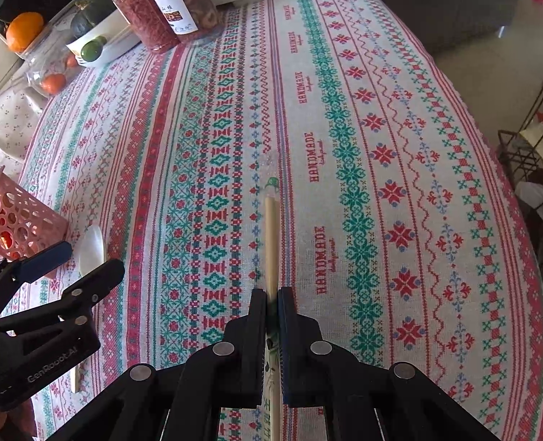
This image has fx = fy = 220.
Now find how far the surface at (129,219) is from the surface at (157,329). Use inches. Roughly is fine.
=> about 4 inches
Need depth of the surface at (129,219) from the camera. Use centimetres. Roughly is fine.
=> about 20 centimetres
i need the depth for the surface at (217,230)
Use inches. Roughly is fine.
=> about 7 inches
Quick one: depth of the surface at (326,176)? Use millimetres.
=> about 171 millimetres
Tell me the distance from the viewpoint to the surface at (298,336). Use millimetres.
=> about 81 millimetres
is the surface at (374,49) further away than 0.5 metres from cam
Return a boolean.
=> false
